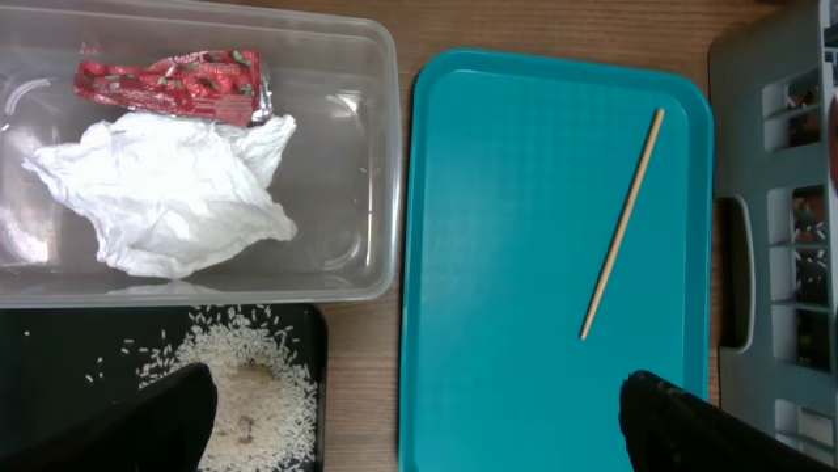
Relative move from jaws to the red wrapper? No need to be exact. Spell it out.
Sixteen centimetres left; four centimetres up; twenty-seven centimetres forward.
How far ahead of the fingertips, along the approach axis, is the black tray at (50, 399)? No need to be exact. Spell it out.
Seventeen centimetres.
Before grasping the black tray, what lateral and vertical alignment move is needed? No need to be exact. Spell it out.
Twenty-nine centimetres left; nineteen centimetres down.
